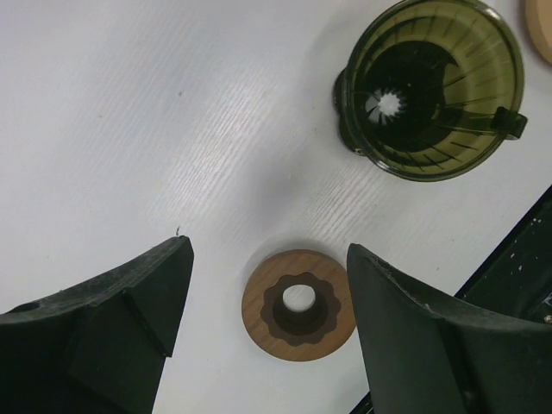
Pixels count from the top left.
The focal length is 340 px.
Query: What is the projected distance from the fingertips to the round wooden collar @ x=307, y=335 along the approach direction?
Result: 0.7 inches
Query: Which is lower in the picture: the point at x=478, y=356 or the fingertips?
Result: the point at x=478, y=356
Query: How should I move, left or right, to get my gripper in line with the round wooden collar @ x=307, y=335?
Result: right
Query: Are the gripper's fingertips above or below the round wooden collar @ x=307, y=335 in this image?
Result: above
